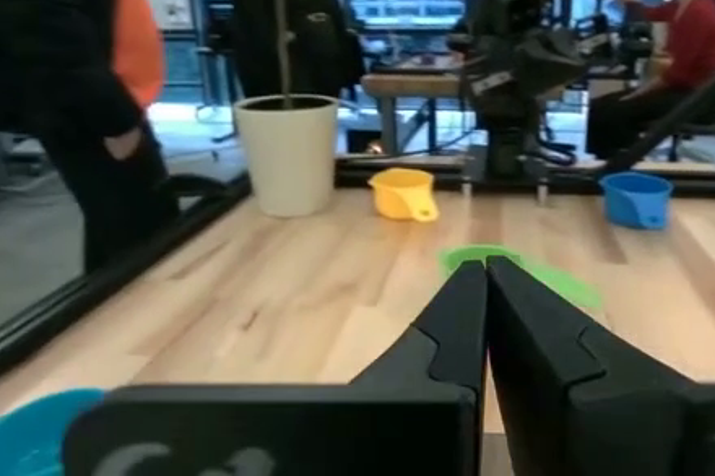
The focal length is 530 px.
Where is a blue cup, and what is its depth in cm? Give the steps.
Position in the image: (644, 210)
Edges: (604, 196), (669, 205)
Apparent size = √((669 - 604)² + (205 - 196)²) = 66 px
True size ≈ 7.3 cm
Depth = focal length · true size / apparent size = 530 · 7.3 / 66 = 58.6 cm
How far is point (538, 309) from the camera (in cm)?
8.0
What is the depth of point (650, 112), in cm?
232.6
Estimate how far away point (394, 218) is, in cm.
66.8
